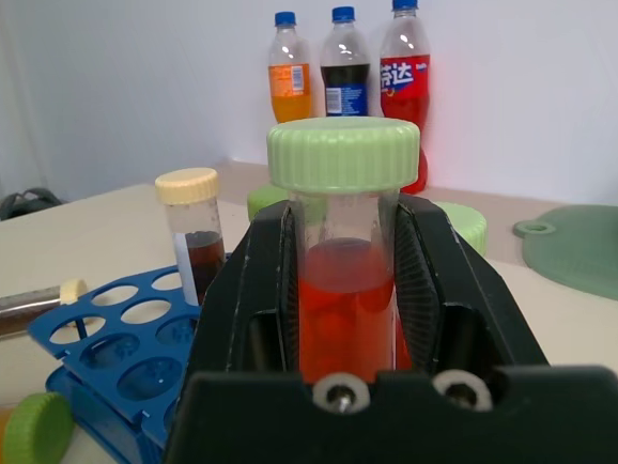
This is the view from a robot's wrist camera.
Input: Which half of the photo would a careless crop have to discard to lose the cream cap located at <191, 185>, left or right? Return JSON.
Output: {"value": "left"}
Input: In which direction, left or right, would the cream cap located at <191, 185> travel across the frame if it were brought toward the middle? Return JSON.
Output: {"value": "right"}
